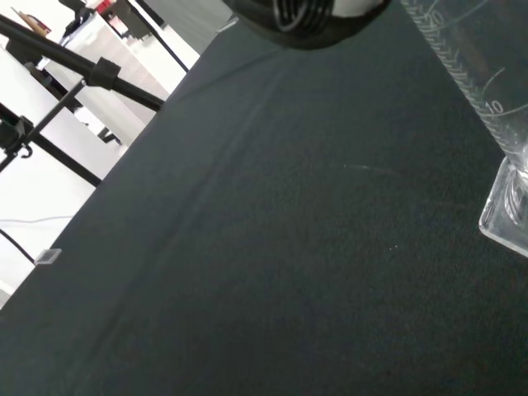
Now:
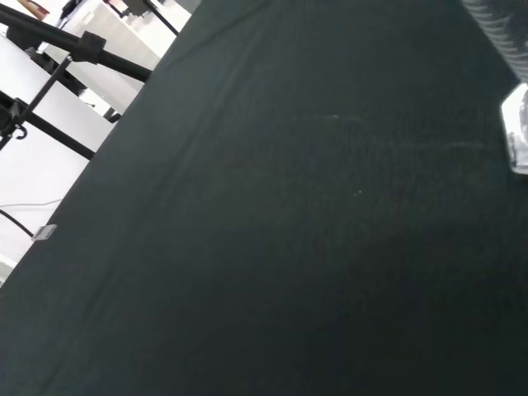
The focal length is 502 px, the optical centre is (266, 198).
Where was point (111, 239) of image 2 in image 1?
[123, 270]
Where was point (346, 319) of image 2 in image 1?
[388, 378]
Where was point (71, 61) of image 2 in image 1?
[84, 85]
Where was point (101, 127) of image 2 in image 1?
[95, 146]
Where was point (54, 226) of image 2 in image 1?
[59, 250]
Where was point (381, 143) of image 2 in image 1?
[416, 199]
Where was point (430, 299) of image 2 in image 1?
[478, 365]
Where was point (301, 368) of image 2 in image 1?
out of view
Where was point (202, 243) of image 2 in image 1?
[225, 284]
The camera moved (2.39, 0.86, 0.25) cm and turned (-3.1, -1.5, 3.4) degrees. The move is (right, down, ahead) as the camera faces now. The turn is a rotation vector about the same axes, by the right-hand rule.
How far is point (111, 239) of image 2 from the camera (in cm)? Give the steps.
In image 1: (123, 270)
Lens distortion: small
With the camera's turn undone = (123, 270) rotated by (3.1, 1.5, -3.4) degrees = (142, 250)
Disparity in x = 142 − 111 = 31 px
Pixels from centre = 142 − 266 = -124 px
Depth = (focal length × move right − pixels from centre × move ahead) ÷ disparity = (502 × 2.39 − (-124) × 0.25) ÷ 31 = (1199.78 − (-31)) ÷ 31 = 1230.78 ÷ 31 = 39.7 cm
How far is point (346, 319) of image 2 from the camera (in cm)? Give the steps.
In image 1: (388, 378)
Lens distortion: small
With the camera's turn undone = (388, 378) rotated by (3.1, 1.5, -3.4) degrees = (409, 341)
Disparity in x = 409 − 346 = 63 px
Pixels from centre = 409 − 266 = 143 px
Depth = (focal length × move right − pixels from centre × move ahead) ÷ disparity = (502 × 2.39 − 143 × 0.25) ÷ 63 = (1199.78 − 35.75) ÷ 63 = 1164.03 ÷ 63 = 18.5 cm
